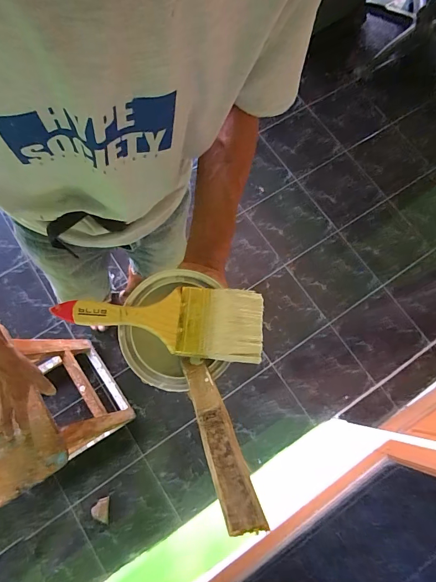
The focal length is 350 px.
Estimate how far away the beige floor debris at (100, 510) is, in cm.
122.5
